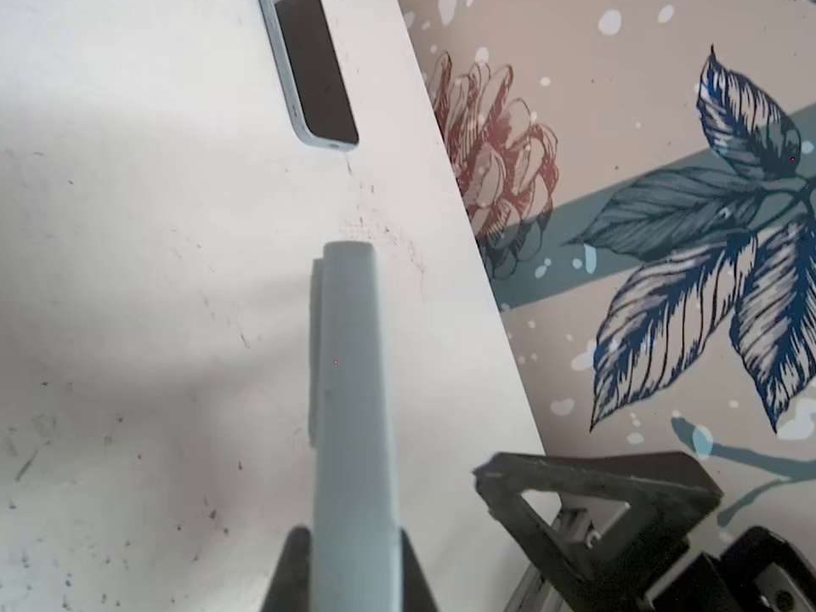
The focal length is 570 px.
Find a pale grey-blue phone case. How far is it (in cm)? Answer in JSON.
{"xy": [353, 401], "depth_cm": 8.2}
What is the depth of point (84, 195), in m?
0.256
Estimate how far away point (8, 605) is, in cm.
18.5
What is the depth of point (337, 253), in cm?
10.7
